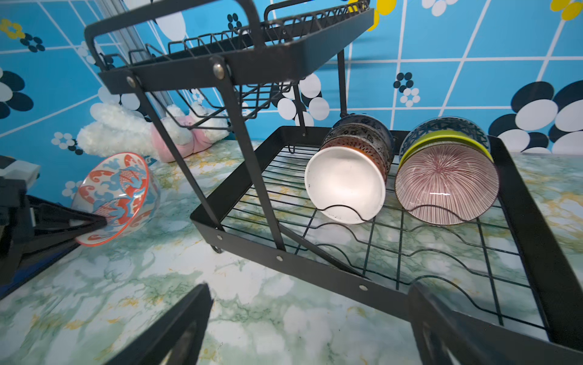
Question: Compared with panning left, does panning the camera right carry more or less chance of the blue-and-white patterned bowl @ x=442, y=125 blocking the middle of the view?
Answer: more

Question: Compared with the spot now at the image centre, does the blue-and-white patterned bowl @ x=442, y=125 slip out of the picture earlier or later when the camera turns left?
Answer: earlier

